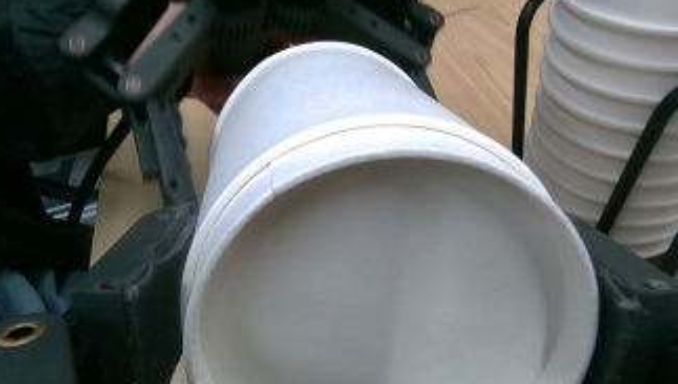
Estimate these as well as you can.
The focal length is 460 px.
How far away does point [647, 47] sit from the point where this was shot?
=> 16.9 cm
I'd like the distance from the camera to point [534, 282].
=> 7.3 cm
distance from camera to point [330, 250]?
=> 6.9 cm
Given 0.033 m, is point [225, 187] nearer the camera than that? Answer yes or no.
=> no
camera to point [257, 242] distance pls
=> 6.6 cm
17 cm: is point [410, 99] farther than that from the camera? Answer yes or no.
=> no
